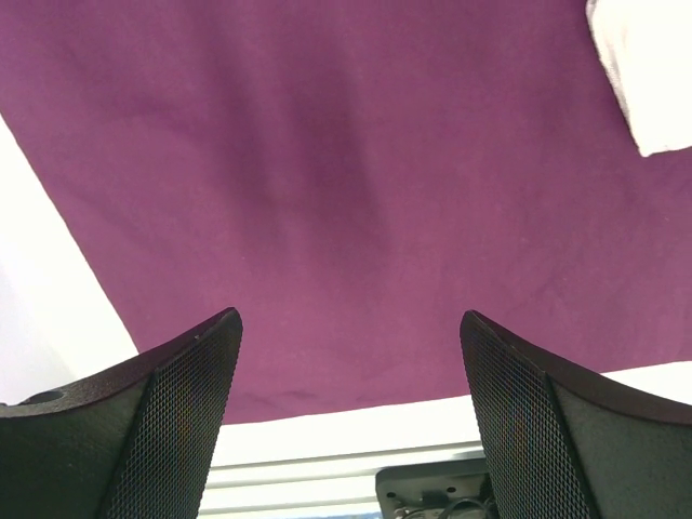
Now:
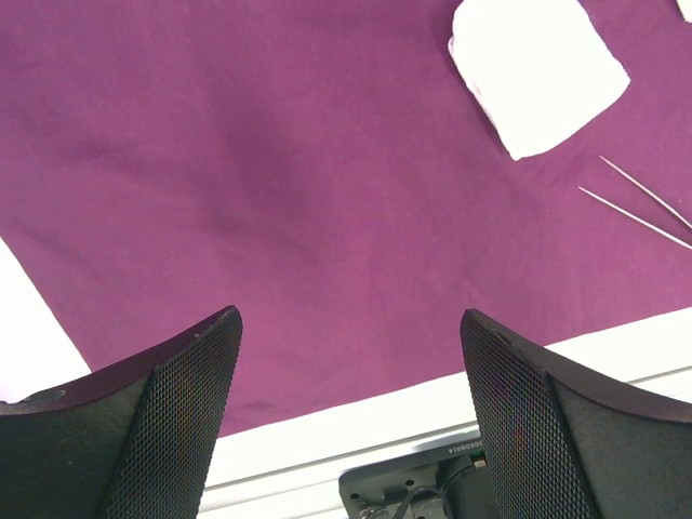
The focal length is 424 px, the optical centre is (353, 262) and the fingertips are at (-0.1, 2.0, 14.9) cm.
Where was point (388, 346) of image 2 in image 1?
[451, 350]
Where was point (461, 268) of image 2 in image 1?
[547, 275]
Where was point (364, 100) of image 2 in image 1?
[468, 67]
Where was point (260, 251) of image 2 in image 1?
[321, 234]
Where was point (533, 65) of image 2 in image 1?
out of view
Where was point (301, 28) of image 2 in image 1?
out of view
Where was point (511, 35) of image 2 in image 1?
out of view
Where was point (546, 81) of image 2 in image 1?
out of view
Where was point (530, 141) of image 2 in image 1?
[669, 134]
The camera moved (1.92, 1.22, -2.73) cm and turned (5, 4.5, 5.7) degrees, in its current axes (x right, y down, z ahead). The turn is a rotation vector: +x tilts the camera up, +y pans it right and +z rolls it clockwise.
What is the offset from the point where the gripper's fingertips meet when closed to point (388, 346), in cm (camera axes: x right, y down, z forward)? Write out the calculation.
Match in image 1: (451, 350)
Lens distortion: small
Without the rotation = (451, 350) rotated by (-5, -4.5, -5.7) degrees = (428, 379)
Disparity in x = 428 - 388 = 40 px
Pixels from centre = 428 - 353 = 75 px
Depth = (focal length * move right - pixels from centre * move ahead) / disparity = (424 * 1.92 - 75 * (-2.73)) / 40 = (814.08 - (-204.75)) / 40 = 1018.83 / 40 = 25.5 cm
Right of the camera = (x - centre x) * depth / focal length = (388 - 353) * 25.5 / 424 = 2.1 cm
Down from the camera = (y - centre y) * depth / focal length = (346 - 262) * 25.5 / 424 = 5.1 cm
From the fingertips = (right, down, depth) - fingertips = (2.1, 5.1, 25.5) - (-0.1, 2.0, 14.9) = (2.2, 3.1, 10.6) cm
Between the fingers? no
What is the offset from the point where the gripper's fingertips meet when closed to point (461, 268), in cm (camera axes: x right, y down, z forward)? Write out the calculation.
Match in image 1: (547, 275)
Lens distortion: small
Without the rotation = (547, 275) rotated by (-5, -4.5, -5.7) degrees = (511, 294)
Disparity in x = 511 - 461 = 50 px
Pixels from centre = 511 - 353 = 158 px
Depth = (focal length * move right - pixels from centre * move ahead) / disparity = (424 * 1.92 - 158 * (-2.73)) / 50 = (814.08 - (-431.34)) / 50 = 1245.42 / 50 = 24.9 cm
Right of the camera = (x - centre x) * depth / focal length = (461 - 353) * 24.9 / 424 = 6.3 cm
Down from the camera = (y - centre y) * depth / focal length = (268 - 262) * 24.9 / 424 = 0.4 cm
From the fingertips = (right, down, depth) - fingertips = (6.3, 0.4, 24.9) - (-0.1, 2.0, 14.9) = (6.4, -1.6, 10.0) cm
Between the fingers? no
